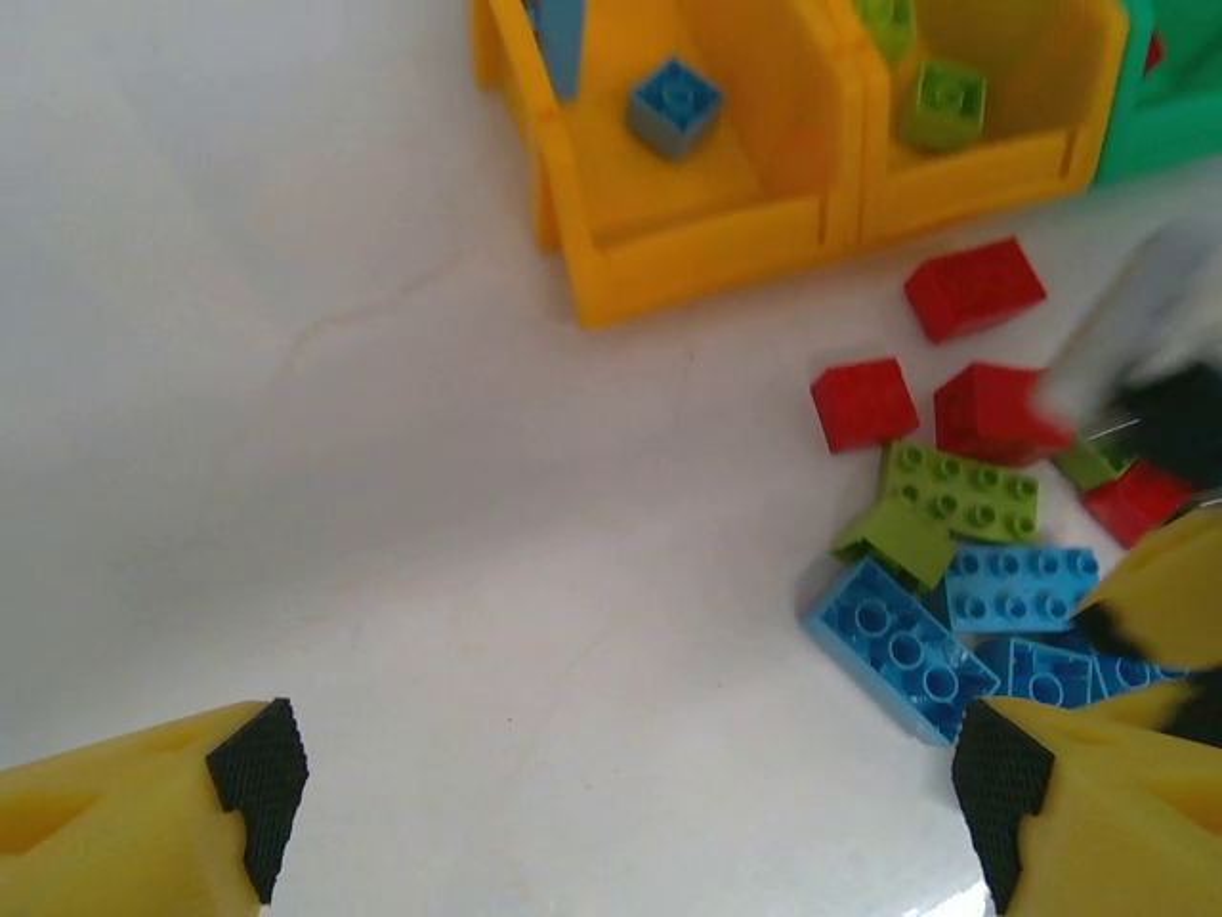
Operator: teleop here, will the small lime green brick at (944, 113) fit between the pads at 1.4 cm open? Return a boolean.
Robot: False
Operator: Where along the depth axis is the small lime green brick at (944, 113), counting from the camera?
Robot: ~34.5 cm
Operator: Compute the depth of the blue brick at (909, 663) in camera coordinates.
Robot: ~26.7 cm
